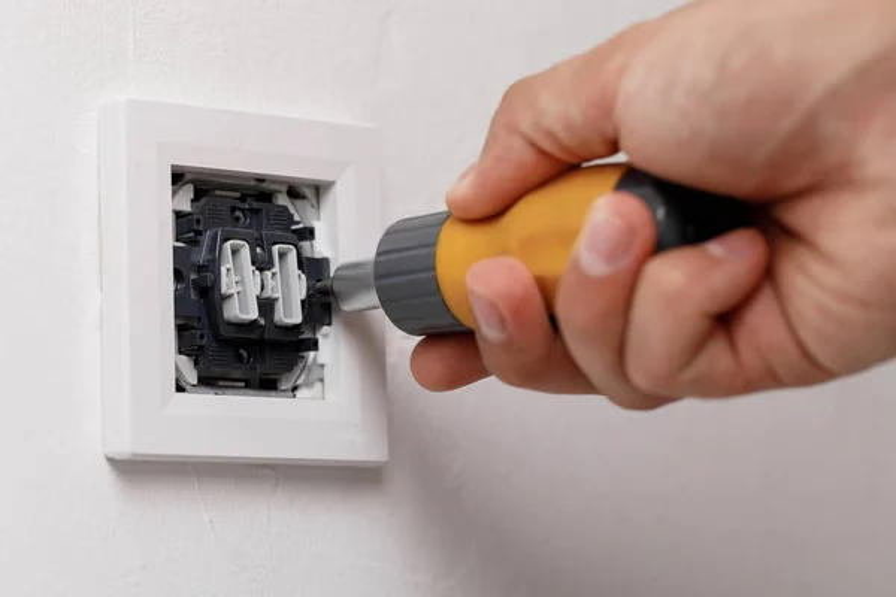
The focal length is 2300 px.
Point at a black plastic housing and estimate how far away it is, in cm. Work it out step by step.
Location: (205, 297)
Edge pixels: (227, 191), (253, 388)
Apparent size = √((253 - 227)² + (388 - 191)²) = 199 px
Physical size ≈ 4.7 cm
Depth = focal length · physical size / apparent size = 2300 · 4.7 / 199 = 54.3 cm
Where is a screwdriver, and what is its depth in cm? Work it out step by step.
Location: (517, 232)
Edge pixels: (320, 297), (741, 202)
Apparent size = √((741 - 320)² + (297 - 202)²) = 432 px
Physical size ≈ 9.3 cm
Depth = focal length · physical size / apparent size = 2300 · 9.3 / 432 = 49.5 cm
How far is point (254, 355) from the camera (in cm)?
54.7
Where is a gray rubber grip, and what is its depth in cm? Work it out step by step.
Location: (412, 278)
Edge pixels: (403, 220), (423, 335)
Apparent size = √((423 - 403)² + (335 - 220)²) = 117 px
Physical size ≈ 2.6 cm
Depth = focal length · physical size / apparent size = 2300 · 2.6 / 117 = 51.1 cm
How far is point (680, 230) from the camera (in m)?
0.450
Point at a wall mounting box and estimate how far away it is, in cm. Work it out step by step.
Location: (148, 285)
Edge pixels: (208, 109), (262, 461)
Apparent size = √((262 - 208)² + (461 - 109)²) = 356 px
Physical size ≈ 8.4 cm
Depth = focal length · physical size / apparent size = 2300 · 8.4 / 356 = 54.3 cm
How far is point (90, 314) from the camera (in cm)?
52.9
